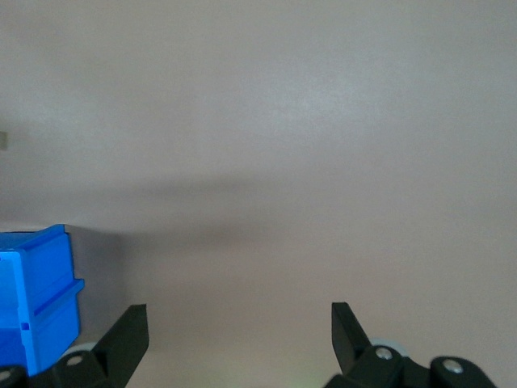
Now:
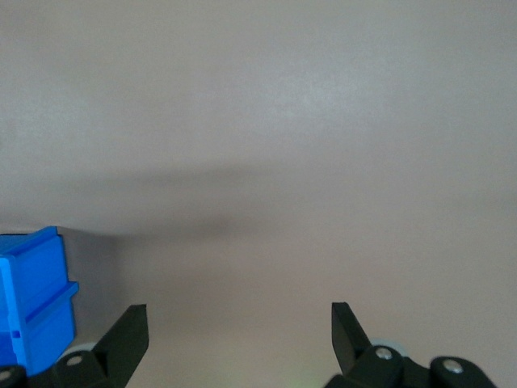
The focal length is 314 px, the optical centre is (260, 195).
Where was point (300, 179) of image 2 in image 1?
[299, 179]
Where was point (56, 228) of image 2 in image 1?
[63, 226]
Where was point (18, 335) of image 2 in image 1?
[27, 328]
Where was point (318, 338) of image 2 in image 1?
[318, 335]
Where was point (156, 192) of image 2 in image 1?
[161, 191]
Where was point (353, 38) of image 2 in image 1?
[350, 44]
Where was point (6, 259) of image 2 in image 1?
[18, 253]
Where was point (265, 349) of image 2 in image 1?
[266, 346]
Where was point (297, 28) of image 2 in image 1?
[297, 35]
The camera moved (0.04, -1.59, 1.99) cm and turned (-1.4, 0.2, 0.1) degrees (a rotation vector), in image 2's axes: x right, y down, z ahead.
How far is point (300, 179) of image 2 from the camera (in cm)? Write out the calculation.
Same point in image 1: (299, 179)
Lens distortion: small
Without the rotation = (299, 179) rotated by (1.4, -0.2, -0.1) degrees = (298, 171)
Shift in y = 171 − 179 = -8 px, too small to triangulate
Depth ≈ 56.4 cm
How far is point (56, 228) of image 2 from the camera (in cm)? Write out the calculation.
Same point in image 1: (63, 226)
Lens distortion: small
Without the rotation = (63, 226) rotated by (1.4, -0.2, -0.1) degrees = (62, 219)
Shift in y = 219 − 228 = -9 px, too small to triangulate
Depth ≈ 59.0 cm
